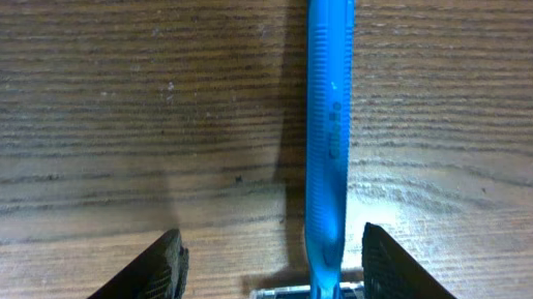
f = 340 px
(1) Quick one: gripper-relative move to the blue toothbrush near x=330, y=21, all three components?
A) right: 0.7 in / up: 2.4 in / forward: 0.6 in
B) right: 0.7 in / down: 2.4 in / forward: 0.6 in
Solution: A
